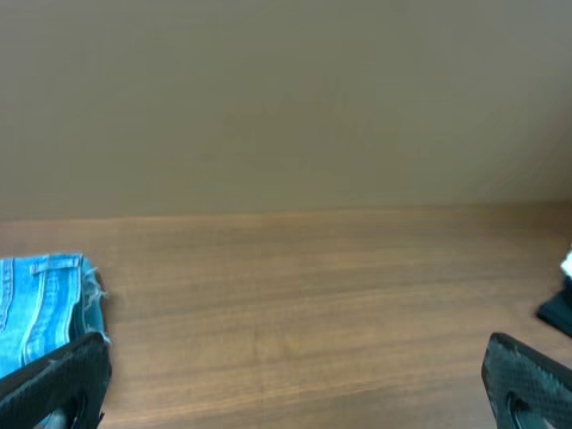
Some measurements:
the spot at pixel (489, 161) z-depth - 756 mm
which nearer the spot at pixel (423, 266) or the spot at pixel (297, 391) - the spot at pixel (297, 391)
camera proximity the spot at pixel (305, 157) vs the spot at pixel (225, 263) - the spot at pixel (225, 263)
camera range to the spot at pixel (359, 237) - 667 mm
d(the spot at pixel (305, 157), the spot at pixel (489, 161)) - 382 mm
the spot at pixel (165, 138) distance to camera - 601 mm
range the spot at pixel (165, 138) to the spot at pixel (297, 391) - 411 mm
